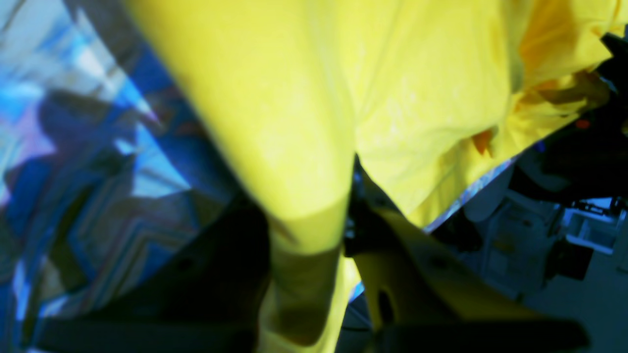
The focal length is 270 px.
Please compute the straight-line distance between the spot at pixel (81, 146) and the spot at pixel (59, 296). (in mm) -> Looks like 49 mm.
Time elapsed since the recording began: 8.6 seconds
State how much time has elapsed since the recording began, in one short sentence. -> 8.6 seconds have elapsed since the recording began.
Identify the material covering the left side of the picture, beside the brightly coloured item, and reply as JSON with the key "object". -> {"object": "patterned fabric"}
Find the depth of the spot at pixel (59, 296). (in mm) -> Approximately 83 mm.
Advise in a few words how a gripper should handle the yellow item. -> Pinch a fold and lift gently.
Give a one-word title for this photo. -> Fabric
